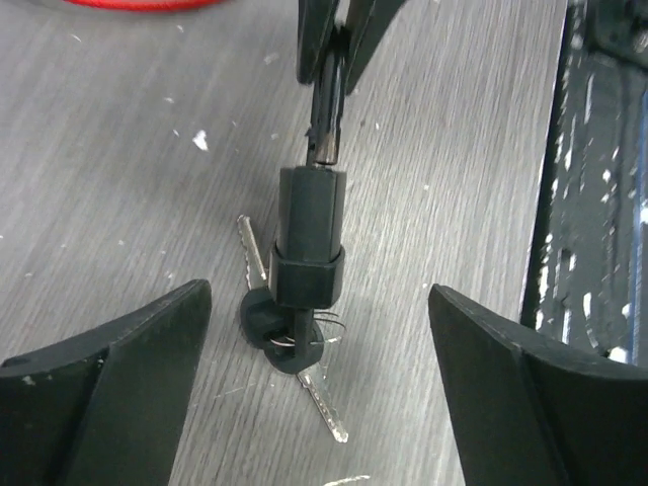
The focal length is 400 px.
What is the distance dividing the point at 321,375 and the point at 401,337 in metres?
0.044

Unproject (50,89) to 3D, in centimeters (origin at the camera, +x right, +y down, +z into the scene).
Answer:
(-13.3, -7.5, 19.0)

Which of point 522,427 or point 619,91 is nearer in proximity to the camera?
point 522,427

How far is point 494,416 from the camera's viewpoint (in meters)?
0.093

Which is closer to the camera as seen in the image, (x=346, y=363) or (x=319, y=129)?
(x=319, y=129)

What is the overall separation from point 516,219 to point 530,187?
2.4cm

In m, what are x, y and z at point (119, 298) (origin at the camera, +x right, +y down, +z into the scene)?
(-0.090, 0.024, 0.175)

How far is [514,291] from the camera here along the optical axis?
0.219 meters

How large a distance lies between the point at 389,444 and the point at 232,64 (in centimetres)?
21.0

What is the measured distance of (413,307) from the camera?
0.204 metres

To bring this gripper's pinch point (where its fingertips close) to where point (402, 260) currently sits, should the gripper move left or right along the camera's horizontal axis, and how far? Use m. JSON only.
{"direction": "right", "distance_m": 0.043}

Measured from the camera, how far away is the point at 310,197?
130 millimetres

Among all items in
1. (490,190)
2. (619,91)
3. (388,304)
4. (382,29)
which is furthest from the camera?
(619,91)

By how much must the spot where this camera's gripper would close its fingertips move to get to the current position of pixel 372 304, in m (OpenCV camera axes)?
(0.026, 0.013, 0.050)

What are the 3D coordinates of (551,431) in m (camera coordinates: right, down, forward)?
(0.041, 0.033, 0.070)

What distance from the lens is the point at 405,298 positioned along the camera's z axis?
204mm

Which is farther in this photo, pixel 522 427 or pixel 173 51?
pixel 173 51

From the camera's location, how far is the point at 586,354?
0.271ft

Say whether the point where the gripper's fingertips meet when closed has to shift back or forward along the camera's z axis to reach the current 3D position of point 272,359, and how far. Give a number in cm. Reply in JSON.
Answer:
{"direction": "forward", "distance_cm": 2.6}

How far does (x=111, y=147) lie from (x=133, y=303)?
0.076m

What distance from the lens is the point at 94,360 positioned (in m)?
0.075

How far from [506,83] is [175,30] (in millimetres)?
203

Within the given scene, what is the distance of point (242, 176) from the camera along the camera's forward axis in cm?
20.1

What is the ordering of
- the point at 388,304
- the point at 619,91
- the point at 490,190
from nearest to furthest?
1. the point at 388,304
2. the point at 490,190
3. the point at 619,91

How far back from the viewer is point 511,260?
0.223 meters

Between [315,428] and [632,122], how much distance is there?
0.287 meters

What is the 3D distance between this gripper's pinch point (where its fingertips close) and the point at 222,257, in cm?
6.2
